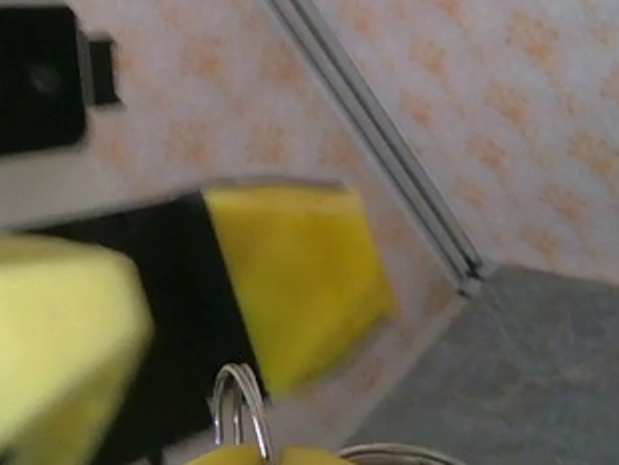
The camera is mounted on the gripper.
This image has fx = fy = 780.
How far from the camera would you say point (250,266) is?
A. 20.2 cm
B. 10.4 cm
A.
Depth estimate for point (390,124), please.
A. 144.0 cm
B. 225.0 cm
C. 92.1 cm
C.
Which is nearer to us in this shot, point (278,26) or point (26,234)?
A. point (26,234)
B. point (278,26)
A.
